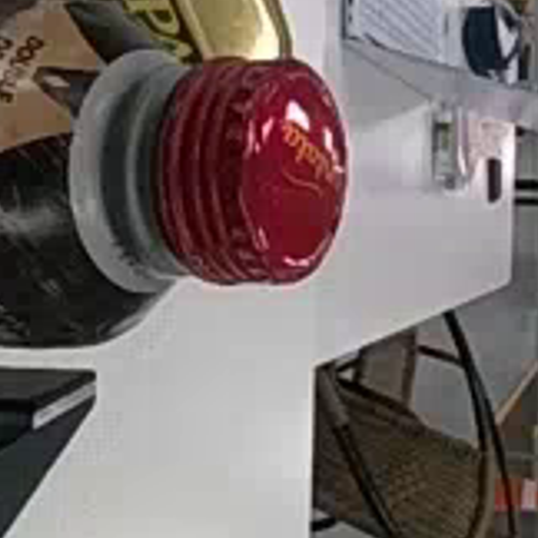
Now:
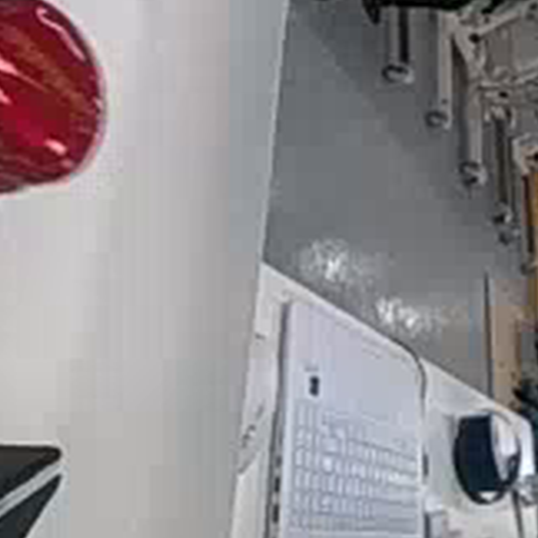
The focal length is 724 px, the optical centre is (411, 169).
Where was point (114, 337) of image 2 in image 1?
out of view
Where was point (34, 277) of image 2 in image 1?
out of view
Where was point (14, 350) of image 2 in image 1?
out of view
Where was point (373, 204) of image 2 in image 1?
out of view
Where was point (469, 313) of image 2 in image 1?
out of view
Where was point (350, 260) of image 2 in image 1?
out of view
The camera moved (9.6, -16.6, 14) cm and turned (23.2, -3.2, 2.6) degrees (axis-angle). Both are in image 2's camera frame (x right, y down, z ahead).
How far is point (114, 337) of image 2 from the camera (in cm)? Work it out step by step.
Same point in image 1: out of view, so can't triangulate
Depth: about 32.3 cm
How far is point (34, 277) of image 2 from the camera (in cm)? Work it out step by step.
Same point in image 1: out of view, so can't triangulate
Depth: about 30.9 cm
